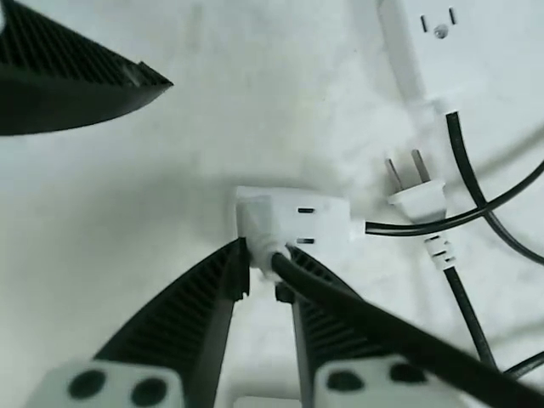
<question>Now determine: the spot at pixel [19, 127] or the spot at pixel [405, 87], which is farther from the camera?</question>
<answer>That's the spot at pixel [405, 87].</answer>
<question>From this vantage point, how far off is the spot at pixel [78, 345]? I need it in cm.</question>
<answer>Depth: 16.0 centimetres.</answer>
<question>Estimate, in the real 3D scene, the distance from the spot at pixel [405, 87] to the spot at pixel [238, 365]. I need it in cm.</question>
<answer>roughly 13.9 centimetres</answer>
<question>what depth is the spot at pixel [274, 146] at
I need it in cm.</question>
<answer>16.5 centimetres.</answer>
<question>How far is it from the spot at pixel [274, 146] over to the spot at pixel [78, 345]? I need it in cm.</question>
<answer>~11.7 centimetres</answer>
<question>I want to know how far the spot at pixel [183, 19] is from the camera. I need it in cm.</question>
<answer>It's 15.9 centimetres away.</answer>
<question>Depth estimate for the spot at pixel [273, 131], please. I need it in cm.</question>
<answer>The spot at pixel [273, 131] sits about 16.5 centimetres away.</answer>
